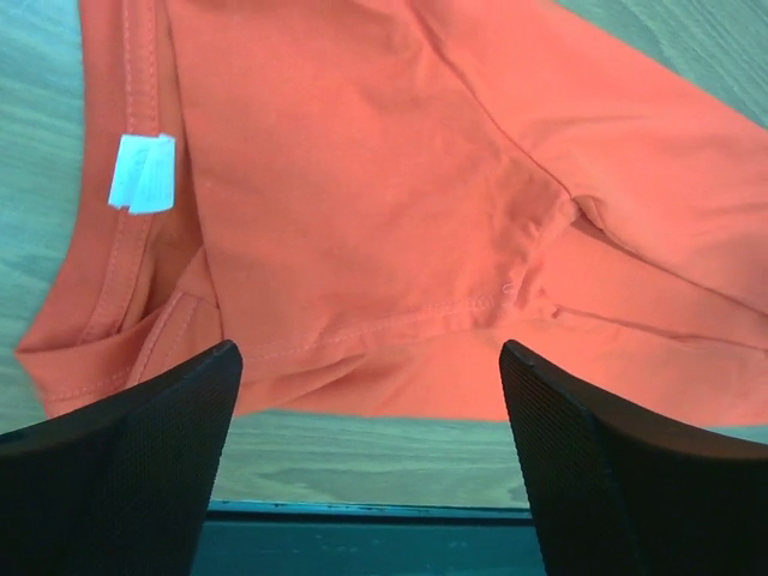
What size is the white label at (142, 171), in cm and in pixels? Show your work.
True span ≈ 2.7 cm
Edge pixels: (141, 214), (143, 136)
Apparent span = √((143 - 141)² + (214 - 136)²) = 78 px
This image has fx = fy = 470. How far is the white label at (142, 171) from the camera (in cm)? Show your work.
Distance from the camera = focal length · true span / apparent span = 470 · 2.7 / 78 = 16.3 cm
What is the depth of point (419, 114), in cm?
22.6
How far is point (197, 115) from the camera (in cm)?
18.8
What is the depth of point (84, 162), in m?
0.177
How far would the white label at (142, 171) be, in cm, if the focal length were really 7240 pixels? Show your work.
Distance from the camera = focal length · true span / apparent span = 7240 · 2.7 / 78 = 250.6 cm
